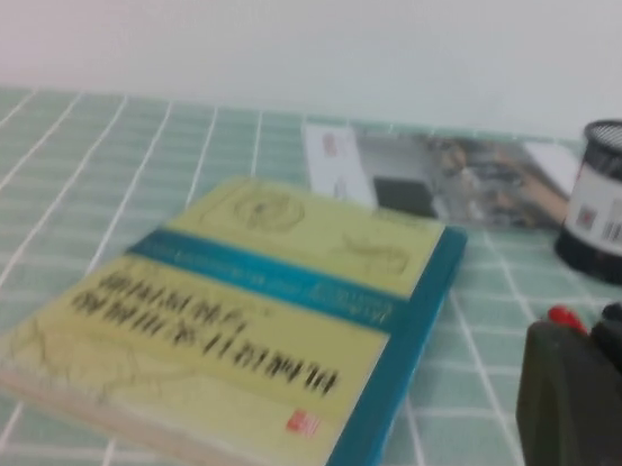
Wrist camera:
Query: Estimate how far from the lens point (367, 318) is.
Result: 36.7 cm
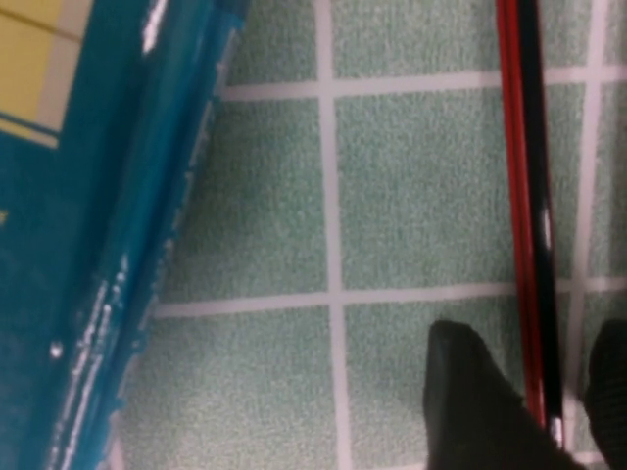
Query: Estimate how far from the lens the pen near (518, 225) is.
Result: 10.8 cm
